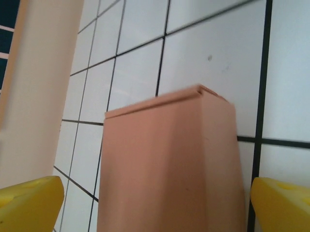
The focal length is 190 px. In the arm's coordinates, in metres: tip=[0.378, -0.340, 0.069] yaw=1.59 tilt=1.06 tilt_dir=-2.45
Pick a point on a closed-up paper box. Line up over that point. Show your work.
Closed-up paper box: at (169, 165)
Where the gripper would land: (182, 185)
Offset right in the picture: about -0.009 m
Offset up in the picture: about 0.011 m
Picture right, in the arm's axes = (cos(yaw), sin(yaw)) = (cos(1.59), sin(1.59)) = (-0.019, 1.000)
Picture up, in the arm's axes = (-sin(yaw), cos(yaw)) = (-1.000, -0.019)
Move = offset right * picture right + offset up * picture up = -0.009 * (-0.019, 1.000) + 0.011 * (-1.000, -0.019) = (-0.011, -0.009) m
New position = tip + move = (0.378, -0.340) + (-0.011, -0.009) = (0.367, -0.349) m
Length of the move = sqrt((-0.011)^2 + (-0.009)^2) = 0.014 m
Already lined up (within 0.02 m)? 0.014 < 0.02, so yes
